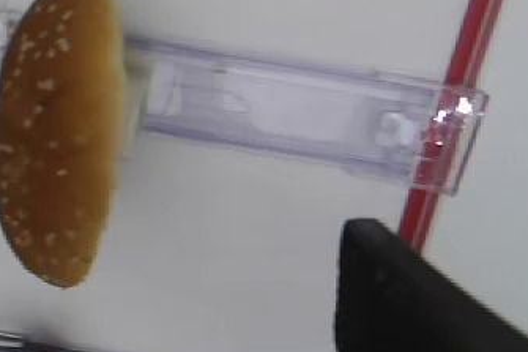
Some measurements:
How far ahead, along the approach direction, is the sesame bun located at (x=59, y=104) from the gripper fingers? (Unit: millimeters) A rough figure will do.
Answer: Roughly 72 millimetres
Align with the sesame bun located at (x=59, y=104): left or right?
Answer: Left
